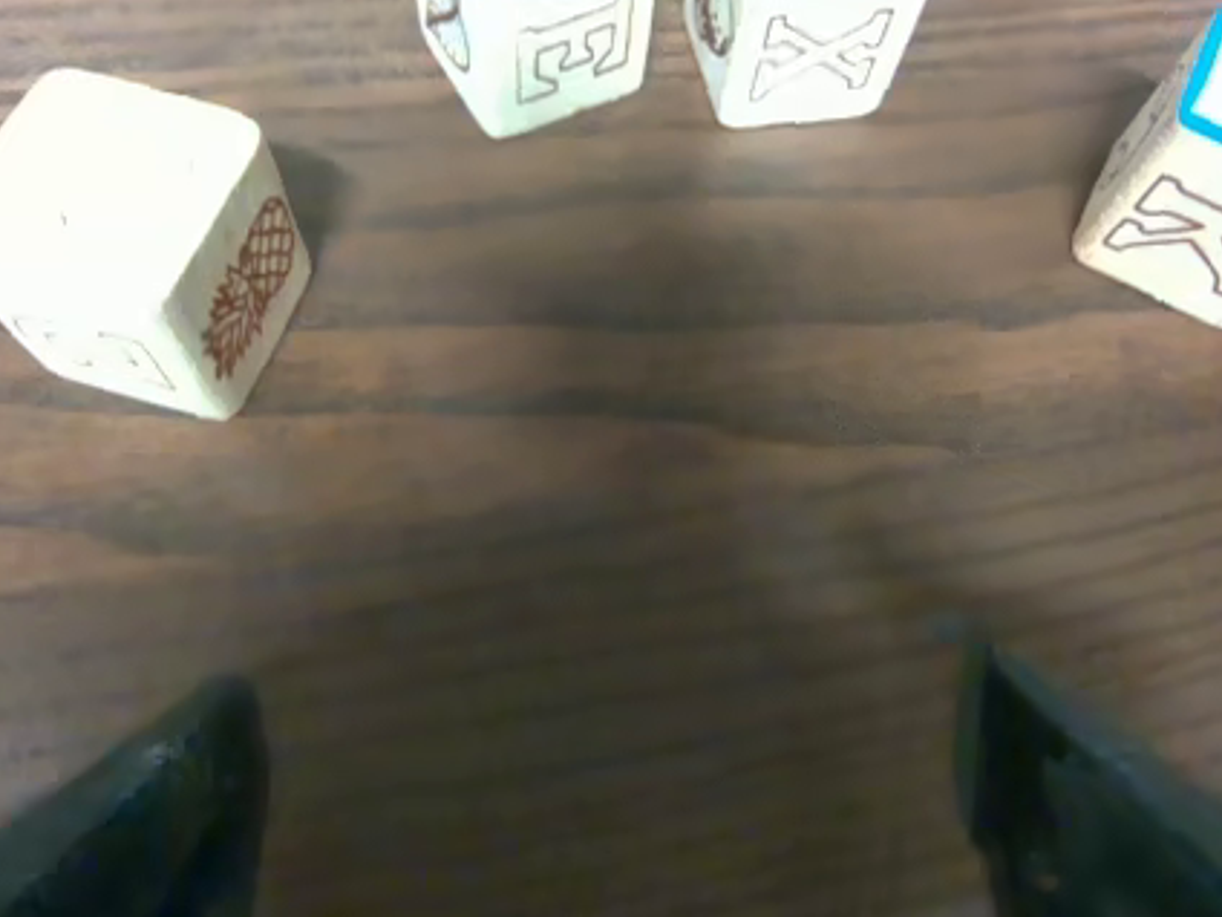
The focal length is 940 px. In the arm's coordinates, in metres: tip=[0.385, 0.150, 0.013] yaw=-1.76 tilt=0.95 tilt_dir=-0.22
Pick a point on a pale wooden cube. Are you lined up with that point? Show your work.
Pale wooden cube: at (113, 223)
Spot straight below the gripper: (594, 793)
Gap right in the image ≈ -0.058 m
Gap up in the image ≈ 0.057 m
Image right, in the arm's axes = (cos(yaw), sin(yaw)) = (cos(-1.76), sin(-1.76)) = (-0.188, -0.982)
Image up, in the arm's axes = (-sin(yaw), cos(yaw)) = (0.982, -0.188)
Move = gap right × image right + gap up × image up = -0.058 × (-0.188, -0.982) + 0.057 × (0.982, -0.188) = (0.067, 0.046) m
New position = tip + move = (0.385, 0.150) + (0.067, 0.046) = (0.452, 0.196) m
Length of the move = √(0.067² + 0.046²) = 0.081 m
Lined up (within 0.02 m)? 0.081 ≥ 0.02, so no
